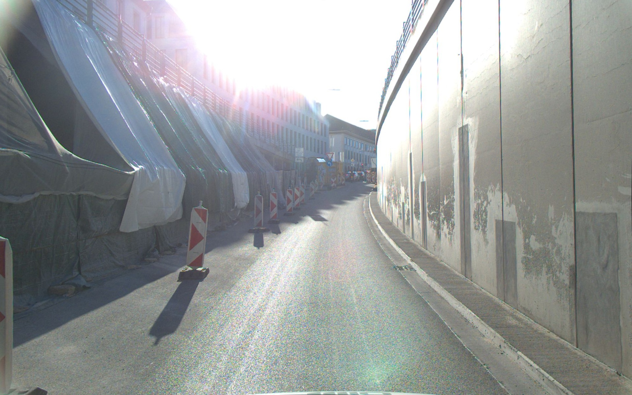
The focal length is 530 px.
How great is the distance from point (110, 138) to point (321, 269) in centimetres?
481

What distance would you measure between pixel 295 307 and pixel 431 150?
6240 millimetres

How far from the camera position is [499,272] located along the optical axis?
7.33 metres

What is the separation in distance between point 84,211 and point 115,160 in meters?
2.14

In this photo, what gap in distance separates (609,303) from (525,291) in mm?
1895

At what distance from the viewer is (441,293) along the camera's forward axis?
8.14 metres

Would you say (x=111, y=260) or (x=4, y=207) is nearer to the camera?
(x=4, y=207)

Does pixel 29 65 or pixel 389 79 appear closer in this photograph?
pixel 29 65

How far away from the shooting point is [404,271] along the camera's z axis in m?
10.3

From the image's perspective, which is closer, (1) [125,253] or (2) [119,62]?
(1) [125,253]

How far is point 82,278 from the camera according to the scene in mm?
8417

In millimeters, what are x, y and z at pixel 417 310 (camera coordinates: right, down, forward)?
(1269, 1462, 6995)

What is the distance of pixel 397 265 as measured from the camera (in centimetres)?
1103

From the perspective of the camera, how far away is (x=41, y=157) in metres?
7.27

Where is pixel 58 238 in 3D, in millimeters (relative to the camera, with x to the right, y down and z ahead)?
(-3925, 626, 7936)

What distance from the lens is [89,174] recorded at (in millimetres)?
8625

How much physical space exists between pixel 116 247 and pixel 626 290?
871cm

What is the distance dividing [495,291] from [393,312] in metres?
1.67

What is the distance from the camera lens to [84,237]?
29.0 ft

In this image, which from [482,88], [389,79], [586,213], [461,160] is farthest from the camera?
[389,79]

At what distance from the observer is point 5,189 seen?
659 cm

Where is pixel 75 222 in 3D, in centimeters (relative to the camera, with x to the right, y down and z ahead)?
(-393, 43, 851)

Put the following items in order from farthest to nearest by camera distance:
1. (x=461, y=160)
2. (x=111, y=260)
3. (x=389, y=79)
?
1. (x=389, y=79)
2. (x=111, y=260)
3. (x=461, y=160)
